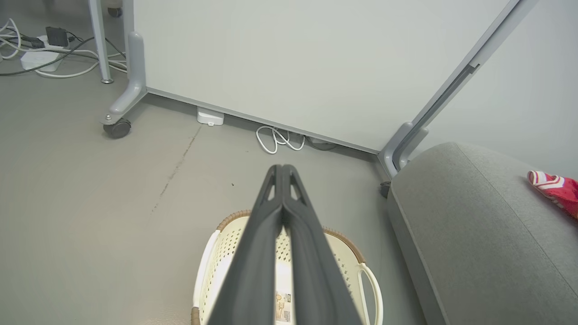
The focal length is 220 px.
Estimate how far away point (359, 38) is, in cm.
63.3
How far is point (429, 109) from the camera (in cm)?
79.4
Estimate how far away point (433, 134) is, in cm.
87.5
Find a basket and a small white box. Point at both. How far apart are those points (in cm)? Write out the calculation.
Basket: pixel (348, 261), depth ≈ 44.2 cm
Small white box: pixel (211, 118), depth ≈ 80.0 cm
Offset in the image plane ≈ 53.6 cm
Depth offset = 80.0 - 44.2 = 35.8 cm
Straight-line distance = √(offset in the image plane² + depth offset²) = √(53.6² + 35.8²) = 64.5 cm
